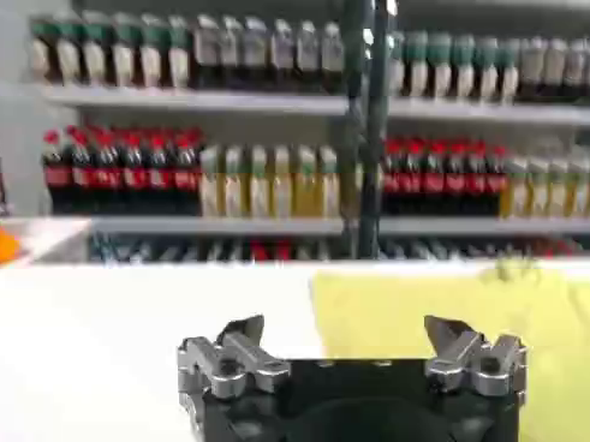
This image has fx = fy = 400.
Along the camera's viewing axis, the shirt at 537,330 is 43.7 cm out.
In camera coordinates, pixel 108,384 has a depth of 36.6 cm.
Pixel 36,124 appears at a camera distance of 112.8 cm.
